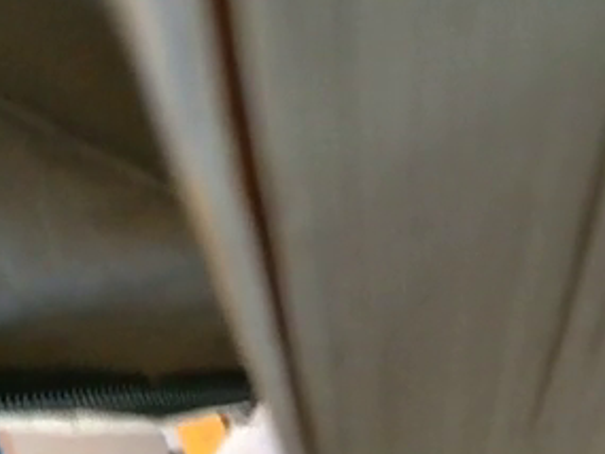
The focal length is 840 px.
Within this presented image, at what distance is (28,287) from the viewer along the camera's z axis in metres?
0.167

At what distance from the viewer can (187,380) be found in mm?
199

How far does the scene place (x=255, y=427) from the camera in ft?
2.025

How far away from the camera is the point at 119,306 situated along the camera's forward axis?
0.182 metres

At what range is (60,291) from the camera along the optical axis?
0.172 m
